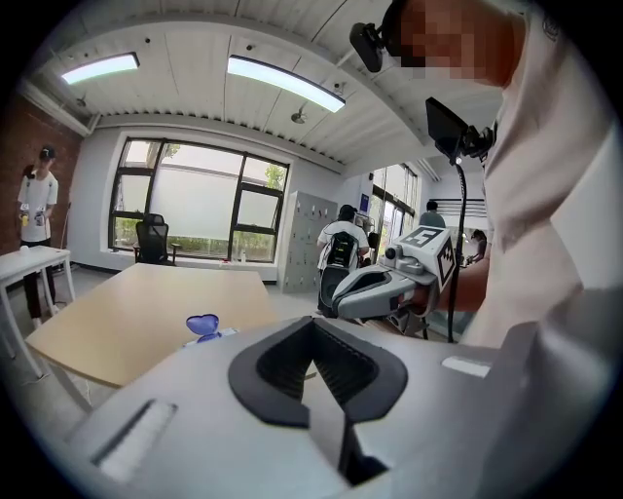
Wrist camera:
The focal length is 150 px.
range the pack at pixel [206, 332] to pixel [190, 148] = 11.7 feet.
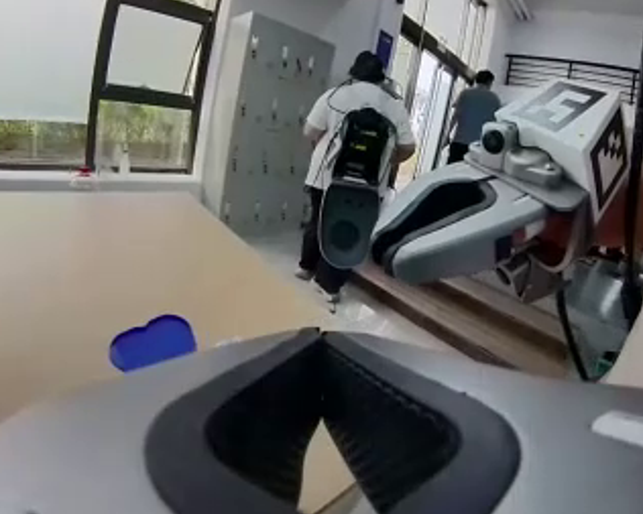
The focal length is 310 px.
range pixel [454, 63] to pixel [135, 76] = 18.3 feet.
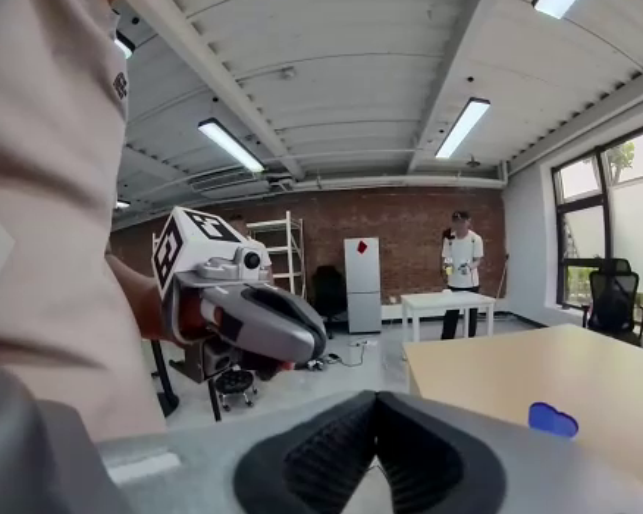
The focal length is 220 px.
range the lid at pixel [551, 420] to pixel [439, 395] = 1.1 feet.
